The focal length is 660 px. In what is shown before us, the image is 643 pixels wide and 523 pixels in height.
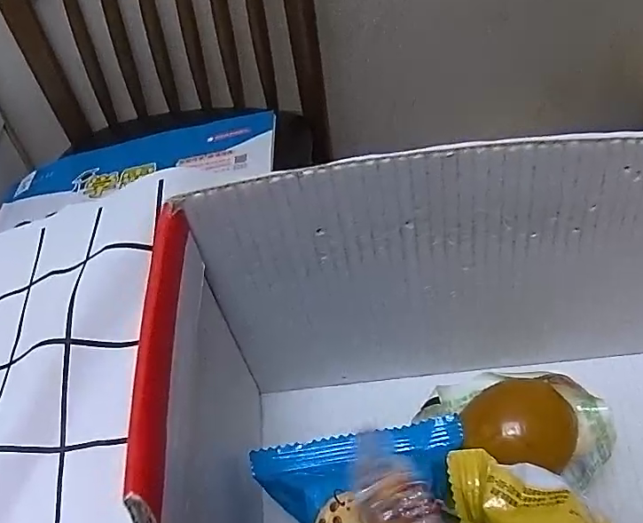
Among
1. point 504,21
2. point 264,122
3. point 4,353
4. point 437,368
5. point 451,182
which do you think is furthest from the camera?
point 504,21

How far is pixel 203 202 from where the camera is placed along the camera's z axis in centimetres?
18.0

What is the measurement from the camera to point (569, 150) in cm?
16.9

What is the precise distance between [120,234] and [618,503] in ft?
0.796

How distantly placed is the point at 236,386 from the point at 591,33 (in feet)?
3.238

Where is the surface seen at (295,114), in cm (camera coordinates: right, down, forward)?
(-3.9, -20.4, 91.2)

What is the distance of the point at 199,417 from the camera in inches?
6.62

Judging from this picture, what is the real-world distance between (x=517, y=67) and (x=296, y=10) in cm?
41.8

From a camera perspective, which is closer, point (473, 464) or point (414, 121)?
point (473, 464)

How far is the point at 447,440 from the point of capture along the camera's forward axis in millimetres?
197

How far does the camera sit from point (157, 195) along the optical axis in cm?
31.6

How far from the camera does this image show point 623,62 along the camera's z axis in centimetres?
102.5

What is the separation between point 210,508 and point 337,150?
3.241 feet

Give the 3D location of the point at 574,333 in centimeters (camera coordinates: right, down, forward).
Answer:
(9.0, 2.4, 22.4)

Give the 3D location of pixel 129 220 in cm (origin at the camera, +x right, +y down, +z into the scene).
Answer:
(-9.1, -2.2, 30.9)

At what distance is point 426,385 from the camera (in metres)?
0.241

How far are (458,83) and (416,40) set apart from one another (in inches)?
4.42

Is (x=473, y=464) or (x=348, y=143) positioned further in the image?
(x=348, y=143)

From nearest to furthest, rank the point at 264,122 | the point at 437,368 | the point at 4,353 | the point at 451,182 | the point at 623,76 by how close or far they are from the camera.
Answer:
the point at 451,182
the point at 437,368
the point at 4,353
the point at 264,122
the point at 623,76

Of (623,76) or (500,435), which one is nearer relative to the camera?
(500,435)

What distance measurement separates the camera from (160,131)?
91.9cm

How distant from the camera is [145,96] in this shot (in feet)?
3.155

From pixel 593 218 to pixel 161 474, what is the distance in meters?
0.138
